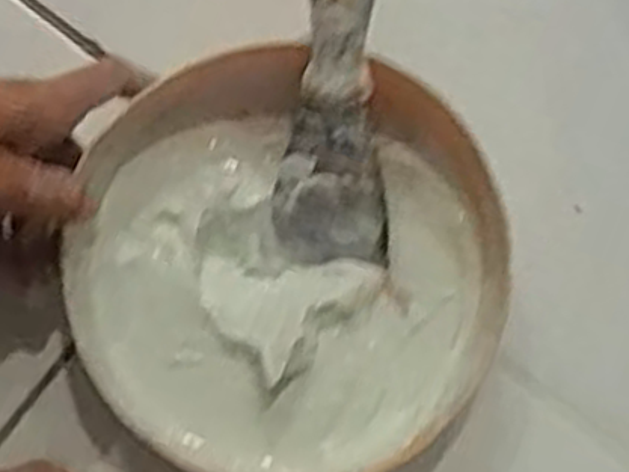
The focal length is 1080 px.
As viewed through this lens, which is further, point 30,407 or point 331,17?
point 30,407

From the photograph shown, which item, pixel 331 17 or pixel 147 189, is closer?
pixel 331 17

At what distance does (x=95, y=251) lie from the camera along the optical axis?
0.53 metres

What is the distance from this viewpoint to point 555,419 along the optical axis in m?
0.53

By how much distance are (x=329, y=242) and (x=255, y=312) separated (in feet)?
0.16

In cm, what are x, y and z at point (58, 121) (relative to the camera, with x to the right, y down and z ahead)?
(-11.2, -5.1, 48.3)

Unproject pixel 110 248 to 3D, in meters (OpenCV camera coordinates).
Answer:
(-0.097, 0.005, 0.530)

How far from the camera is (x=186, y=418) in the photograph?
508mm

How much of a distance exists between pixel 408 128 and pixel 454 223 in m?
0.05

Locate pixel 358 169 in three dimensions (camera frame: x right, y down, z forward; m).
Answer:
(0.021, -0.032, 0.517)

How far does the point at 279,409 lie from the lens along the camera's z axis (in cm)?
51.1

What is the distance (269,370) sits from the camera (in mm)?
502

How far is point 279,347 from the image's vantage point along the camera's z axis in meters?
0.51

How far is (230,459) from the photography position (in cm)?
50.2

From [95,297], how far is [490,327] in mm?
186

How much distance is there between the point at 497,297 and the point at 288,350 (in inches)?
3.89

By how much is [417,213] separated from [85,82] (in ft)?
0.56

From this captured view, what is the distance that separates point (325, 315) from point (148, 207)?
0.329 feet

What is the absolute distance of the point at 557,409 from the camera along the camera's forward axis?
52.9 cm

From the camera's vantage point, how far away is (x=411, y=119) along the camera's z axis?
51.3cm
